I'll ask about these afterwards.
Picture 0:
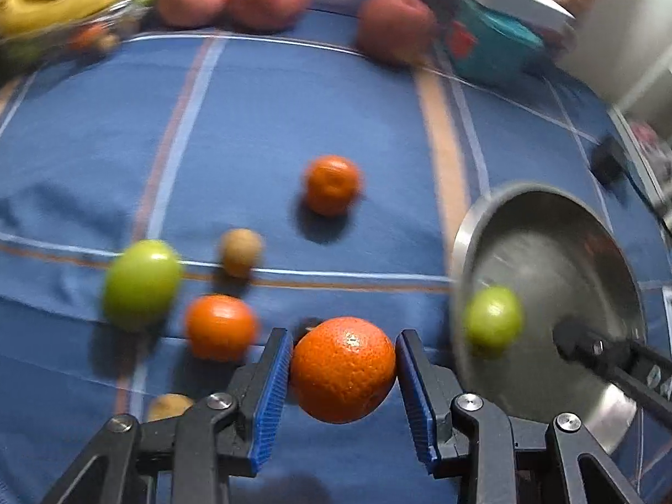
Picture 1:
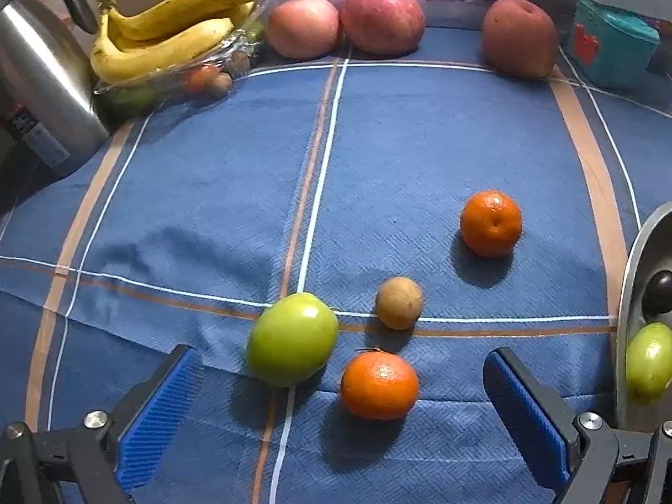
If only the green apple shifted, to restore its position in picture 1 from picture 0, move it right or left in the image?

Right.

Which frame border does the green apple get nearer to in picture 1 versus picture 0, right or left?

Right.

